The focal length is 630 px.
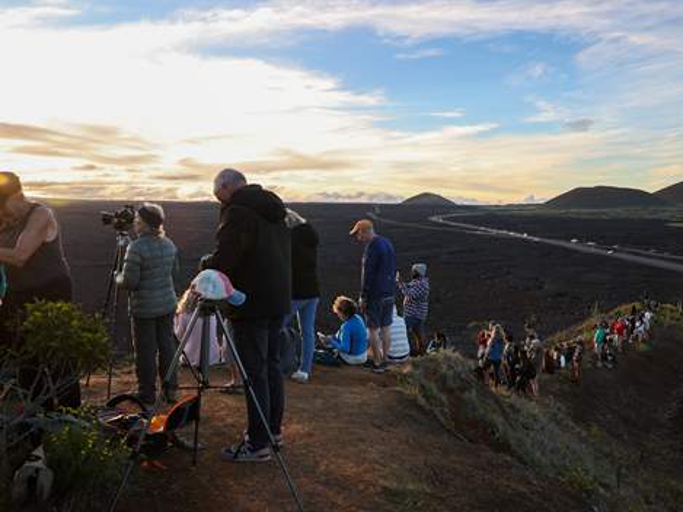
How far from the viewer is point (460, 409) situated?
9.15 metres

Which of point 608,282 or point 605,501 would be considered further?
point 608,282

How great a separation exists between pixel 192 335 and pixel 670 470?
11522 millimetres

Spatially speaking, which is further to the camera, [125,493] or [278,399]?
[278,399]

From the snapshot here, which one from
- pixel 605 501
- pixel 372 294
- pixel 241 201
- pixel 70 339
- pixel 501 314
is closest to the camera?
pixel 70 339

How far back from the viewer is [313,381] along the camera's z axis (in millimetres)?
8401

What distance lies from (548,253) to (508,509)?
61833 millimetres

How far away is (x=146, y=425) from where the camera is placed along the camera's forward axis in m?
4.19

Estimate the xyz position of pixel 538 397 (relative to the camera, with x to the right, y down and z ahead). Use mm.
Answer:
(4829, 3491, 15452)

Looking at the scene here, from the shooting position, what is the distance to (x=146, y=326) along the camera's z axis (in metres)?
5.94

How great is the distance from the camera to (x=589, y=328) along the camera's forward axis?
89.5 ft

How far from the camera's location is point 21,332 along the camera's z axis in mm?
4092

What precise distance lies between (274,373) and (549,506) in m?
2.94

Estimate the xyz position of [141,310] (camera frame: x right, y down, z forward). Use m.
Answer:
(-1.85, 0.51, 5.85)

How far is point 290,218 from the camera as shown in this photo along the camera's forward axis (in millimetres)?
7257

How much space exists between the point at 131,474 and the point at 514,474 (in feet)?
12.7

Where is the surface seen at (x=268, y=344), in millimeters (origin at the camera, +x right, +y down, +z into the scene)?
(-585, 709, 5072)

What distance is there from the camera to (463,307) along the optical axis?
121 feet

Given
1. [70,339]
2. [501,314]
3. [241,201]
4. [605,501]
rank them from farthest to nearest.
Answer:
[501,314] > [605,501] > [241,201] > [70,339]

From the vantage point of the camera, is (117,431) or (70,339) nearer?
(70,339)

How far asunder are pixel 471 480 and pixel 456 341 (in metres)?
22.4

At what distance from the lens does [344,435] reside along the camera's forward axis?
6132mm

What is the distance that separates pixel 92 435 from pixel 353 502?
1.91 metres
